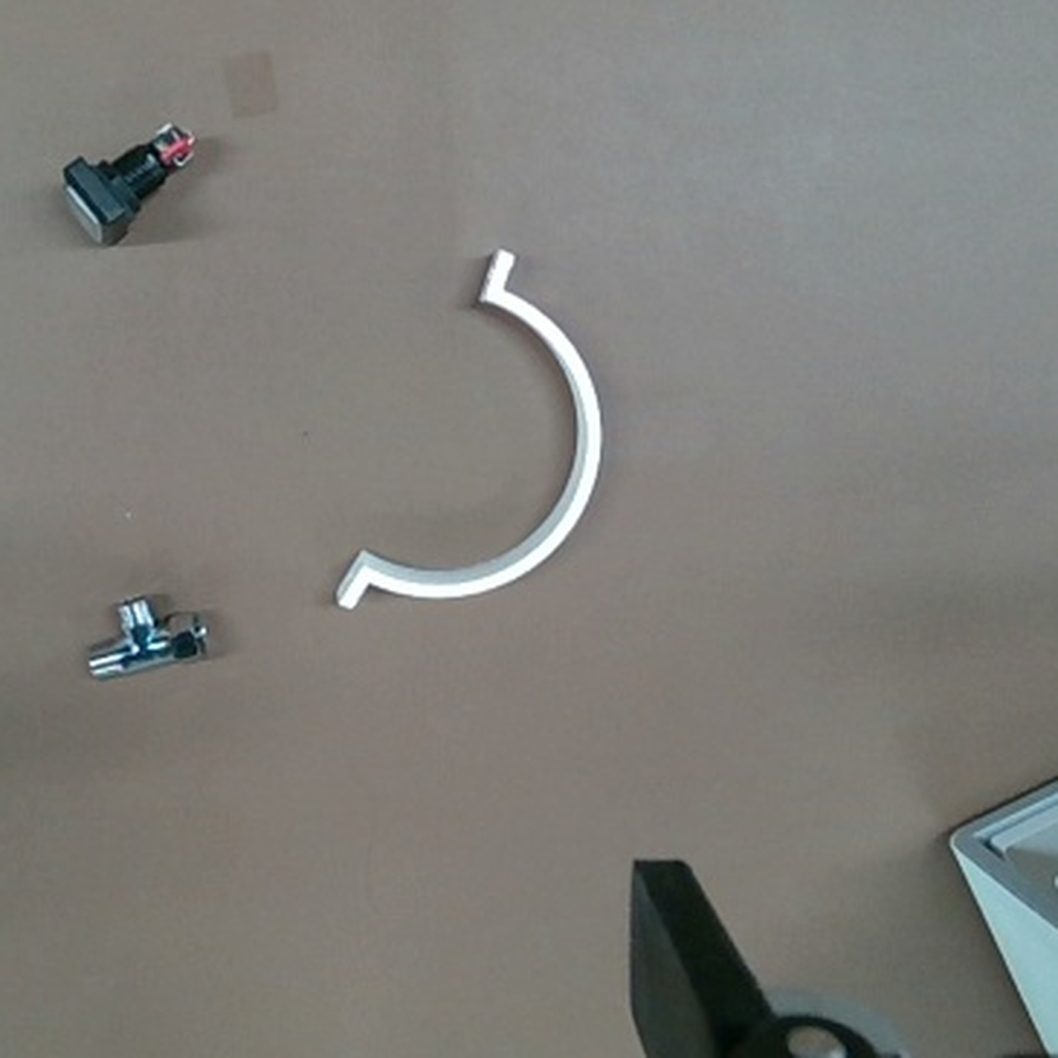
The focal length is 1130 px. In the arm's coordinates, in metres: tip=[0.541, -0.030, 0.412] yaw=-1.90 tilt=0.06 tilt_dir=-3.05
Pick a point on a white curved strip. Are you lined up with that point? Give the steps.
White curved strip: at (372, 572)
Going straight down, the gripper lands at: (335, 470)
Gap right in the image ≈ 0.017 m
Gap up in the image ≈ -0.050 m
Image right, in the arm's axes = (cos(yaw), sin(yaw)) = (cos(-1.90), sin(-1.90)) = (-0.323, -0.946)
Image up, in the arm's axes = (-sin(yaw), cos(yaw)) = (0.946, -0.323)
Move = gap right · image right + gap up · image up = 0.017 · (-0.323, -0.946) + (-0.050) · (0.946, -0.323) = (-0.053, 0.000) m
Target = tip + move = (0.541, -0.030) + (-0.053, 0.000) = (0.488, -0.030) m
Distance to move = √((-0.053)² + 0.000²) = 0.053 m
Lined up (within 0.02 m)? 0.053 ≥ 0.02, so no
